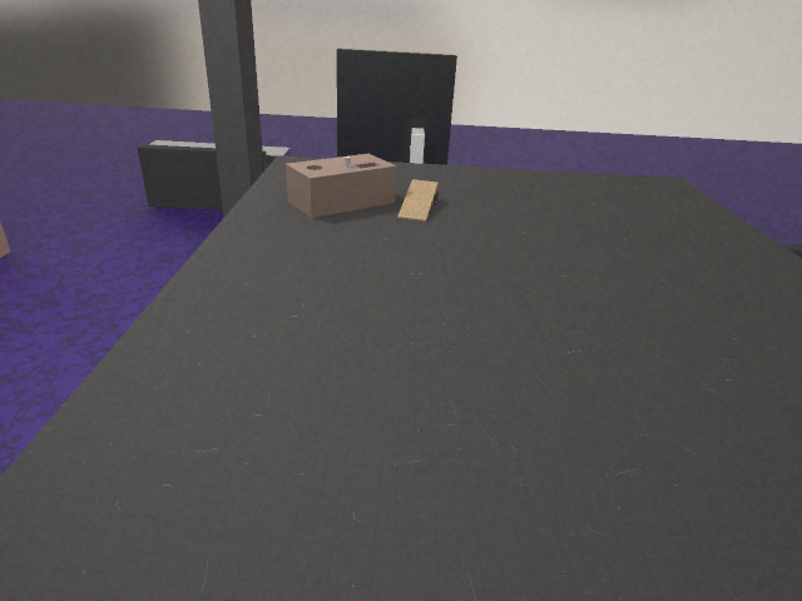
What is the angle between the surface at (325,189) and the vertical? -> 0°.
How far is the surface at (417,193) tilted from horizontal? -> 13°.
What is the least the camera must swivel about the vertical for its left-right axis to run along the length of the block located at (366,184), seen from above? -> 35°.
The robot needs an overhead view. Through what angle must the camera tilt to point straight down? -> 61°.
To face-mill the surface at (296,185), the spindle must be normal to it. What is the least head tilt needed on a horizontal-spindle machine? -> 0°.
